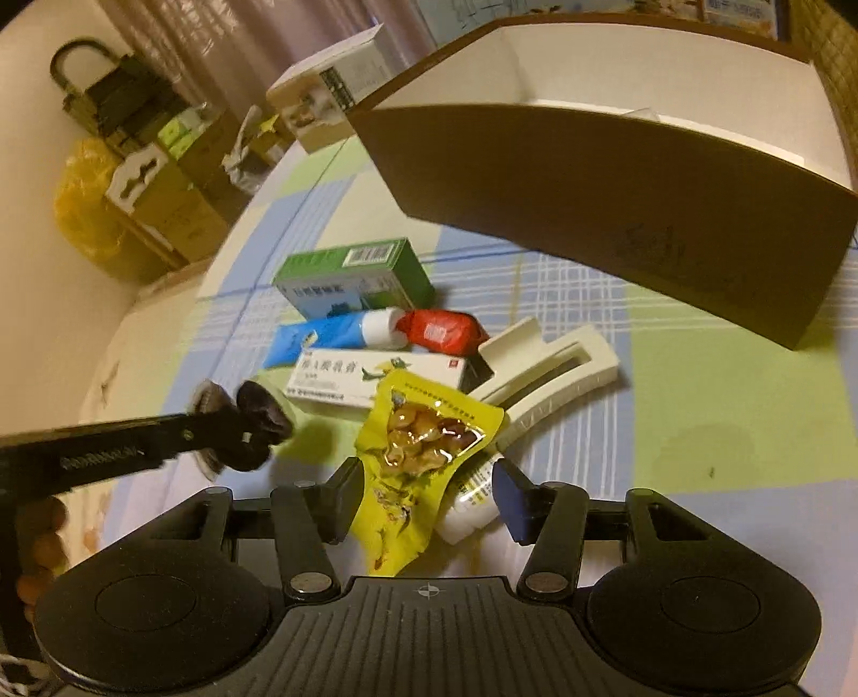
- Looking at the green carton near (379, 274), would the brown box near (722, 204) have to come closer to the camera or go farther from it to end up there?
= farther
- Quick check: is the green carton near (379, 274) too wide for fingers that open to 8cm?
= no
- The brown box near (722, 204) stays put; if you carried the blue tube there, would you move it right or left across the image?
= right
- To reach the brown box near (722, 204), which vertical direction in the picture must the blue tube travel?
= up
